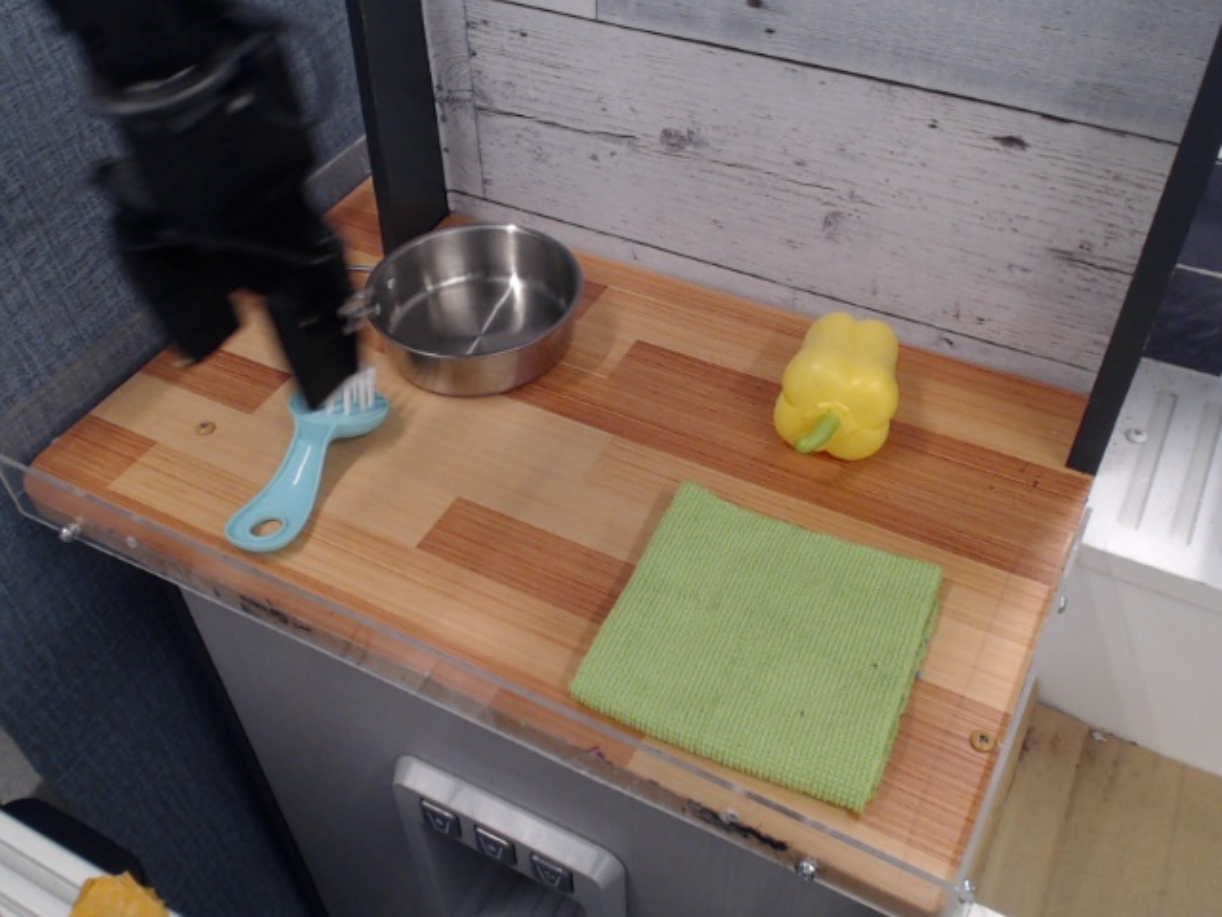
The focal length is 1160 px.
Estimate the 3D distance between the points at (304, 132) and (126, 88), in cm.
5.8
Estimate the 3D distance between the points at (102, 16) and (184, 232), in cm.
6.6
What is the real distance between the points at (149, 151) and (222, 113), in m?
0.024
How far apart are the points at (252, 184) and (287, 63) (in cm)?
3.7
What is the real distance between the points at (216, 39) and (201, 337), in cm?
11.2
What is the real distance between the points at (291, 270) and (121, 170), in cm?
7.6
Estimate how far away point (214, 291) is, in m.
0.403
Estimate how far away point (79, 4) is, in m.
0.298
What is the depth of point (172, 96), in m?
0.309
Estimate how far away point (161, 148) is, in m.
0.328
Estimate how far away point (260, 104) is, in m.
0.340
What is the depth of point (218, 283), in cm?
40.3
